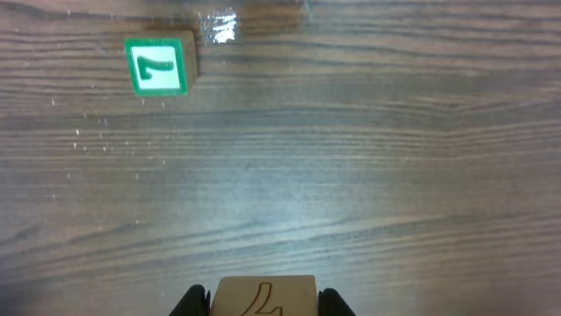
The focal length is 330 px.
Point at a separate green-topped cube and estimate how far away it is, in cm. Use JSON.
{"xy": [160, 56], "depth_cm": 17.1}
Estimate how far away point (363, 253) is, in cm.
28.0
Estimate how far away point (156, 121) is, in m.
0.221
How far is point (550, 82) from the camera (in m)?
0.208
